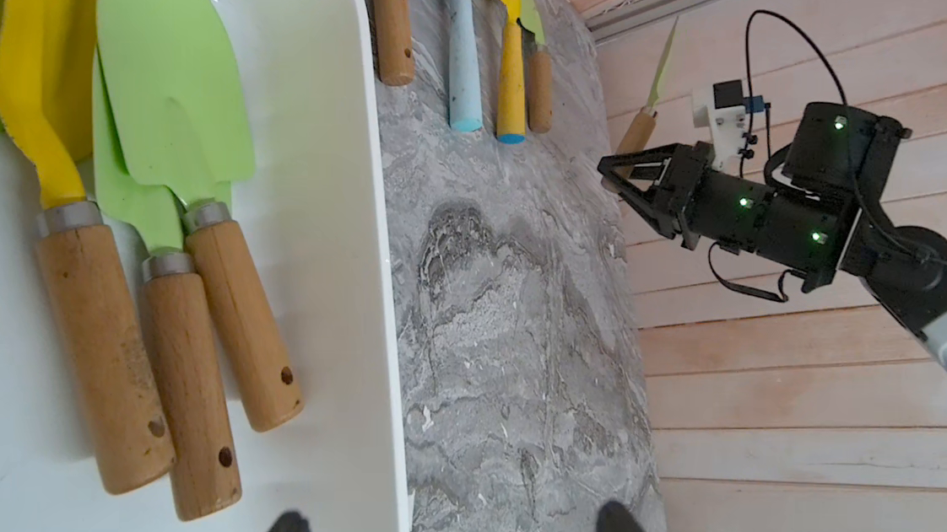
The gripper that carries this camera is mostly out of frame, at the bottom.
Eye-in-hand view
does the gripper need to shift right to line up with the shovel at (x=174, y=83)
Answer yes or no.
No
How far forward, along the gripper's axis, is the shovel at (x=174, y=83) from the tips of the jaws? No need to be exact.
16 cm
